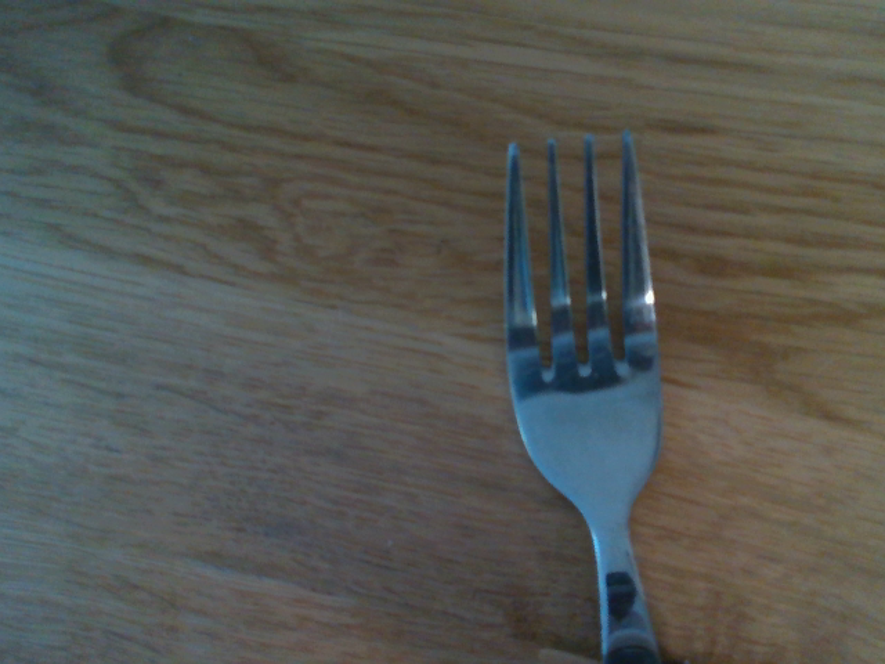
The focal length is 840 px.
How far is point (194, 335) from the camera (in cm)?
16.9
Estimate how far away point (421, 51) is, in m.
0.18
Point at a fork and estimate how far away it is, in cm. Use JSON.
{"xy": [588, 415], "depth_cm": 16.0}
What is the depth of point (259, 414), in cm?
16.6
